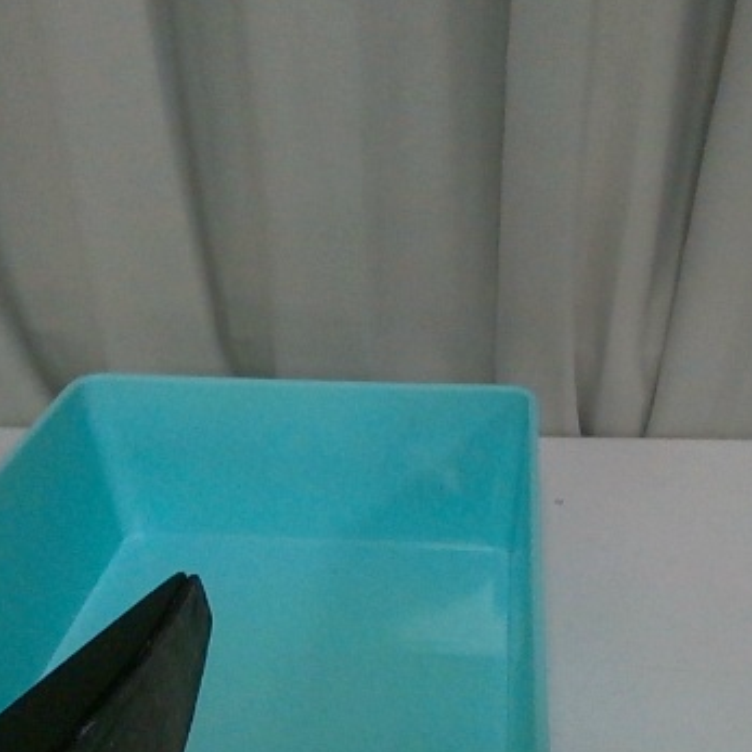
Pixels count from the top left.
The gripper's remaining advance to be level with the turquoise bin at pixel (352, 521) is 31.3 cm.
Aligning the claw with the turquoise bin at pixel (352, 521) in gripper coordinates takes 7.2 cm left and 23.7 cm down.
